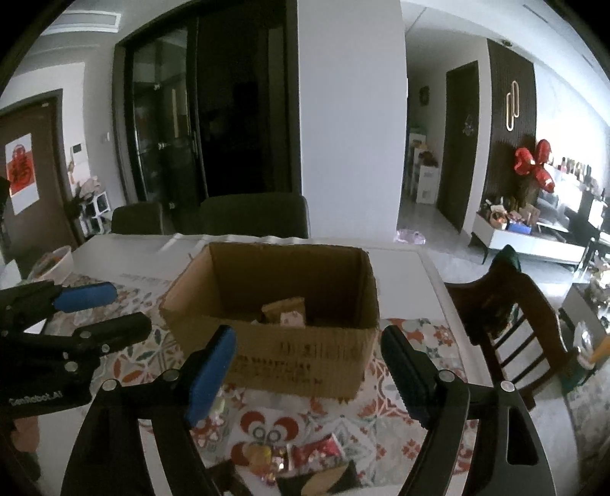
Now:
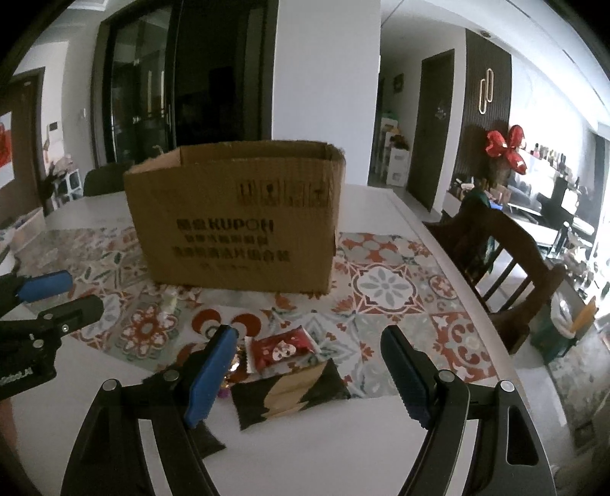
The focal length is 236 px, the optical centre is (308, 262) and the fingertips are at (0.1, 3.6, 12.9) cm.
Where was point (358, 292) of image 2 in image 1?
[382, 395]
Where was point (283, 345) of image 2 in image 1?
[317, 453]
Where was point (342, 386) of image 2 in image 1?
[357, 480]
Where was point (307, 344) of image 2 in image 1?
[335, 451]
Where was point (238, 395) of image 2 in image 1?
[282, 486]
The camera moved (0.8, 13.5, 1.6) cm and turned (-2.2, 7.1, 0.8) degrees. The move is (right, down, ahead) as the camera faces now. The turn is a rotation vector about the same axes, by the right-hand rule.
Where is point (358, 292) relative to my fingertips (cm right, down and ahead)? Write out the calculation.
In image 1: (382, 395)
Lens distortion: too large to triangulate
Depth by eye ≈ 27.7 cm
Right of the camera ≈ 6.0 cm
Down from the camera ≈ 3.6 cm
From the fingertips = (right, down, depth) - fingertips = (6.0, 3.6, 27.7) - (0.1, 3.6, 12.9) = (5.9, 0.0, 14.8) cm
Between the fingers? no
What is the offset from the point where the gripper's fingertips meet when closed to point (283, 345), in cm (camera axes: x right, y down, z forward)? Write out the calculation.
In image 1: (317, 453)
Lens distortion: too large to triangulate
Depth by eye ≈ 19.1 cm
Right of the camera ≈ -2.1 cm
Down from the camera ≈ 7.0 cm
From the fingertips = (right, down, depth) - fingertips = (-2.1, 7.0, 19.1) - (0.1, 3.6, 12.9) = (-2.2, 3.4, 6.2) cm
Between the fingers? no
